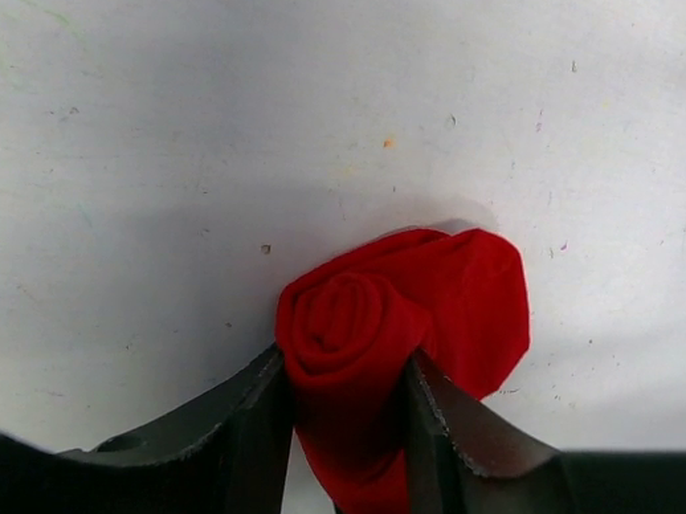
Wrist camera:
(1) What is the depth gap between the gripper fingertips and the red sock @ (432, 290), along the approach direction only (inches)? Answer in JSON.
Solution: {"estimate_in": 0.6}
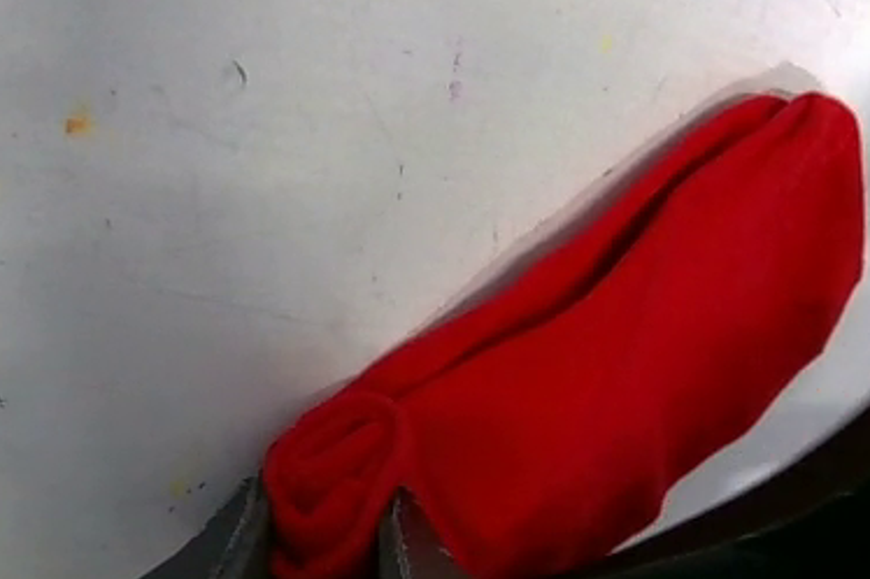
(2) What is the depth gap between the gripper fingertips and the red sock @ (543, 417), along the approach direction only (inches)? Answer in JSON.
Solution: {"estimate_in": 0.9}
